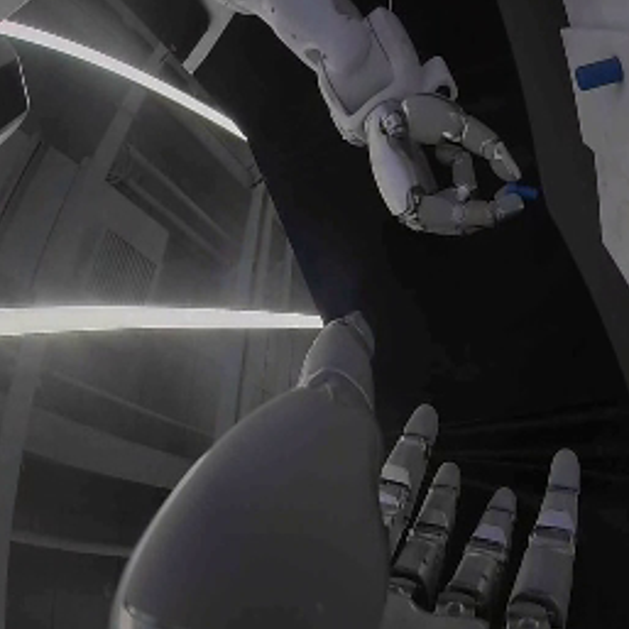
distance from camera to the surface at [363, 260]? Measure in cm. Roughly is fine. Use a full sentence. The surface at [363, 260] appears at a camera distance of 155 cm.
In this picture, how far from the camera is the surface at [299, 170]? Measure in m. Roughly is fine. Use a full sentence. The surface at [299, 170] lies at roughly 1.64 m from the camera.
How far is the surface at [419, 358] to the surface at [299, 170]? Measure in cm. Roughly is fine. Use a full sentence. From the surface at [419, 358] to the surface at [299, 170] it is 94 cm.
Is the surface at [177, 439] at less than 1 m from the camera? no
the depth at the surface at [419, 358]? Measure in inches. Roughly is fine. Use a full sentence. The surface at [419, 358] has a depth from the camera of 52 in.
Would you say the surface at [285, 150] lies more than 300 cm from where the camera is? no
